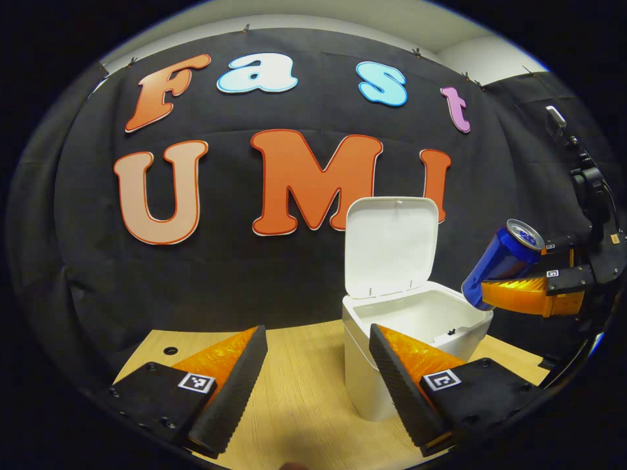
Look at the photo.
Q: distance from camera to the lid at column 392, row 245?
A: about 0.388 meters
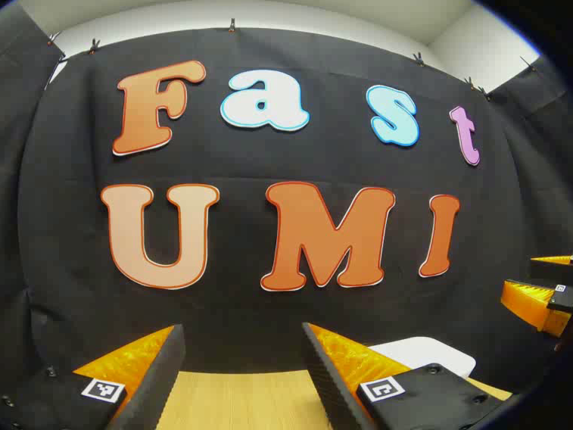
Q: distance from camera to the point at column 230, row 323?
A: about 0.607 meters
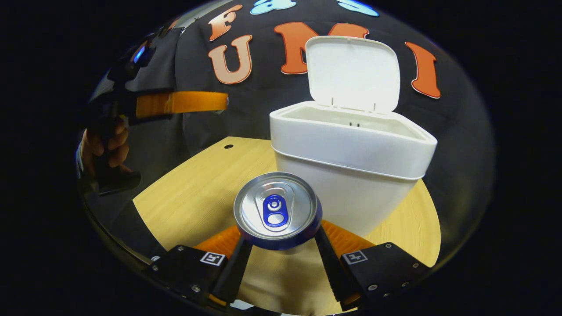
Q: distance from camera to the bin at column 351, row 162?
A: about 0.117 meters
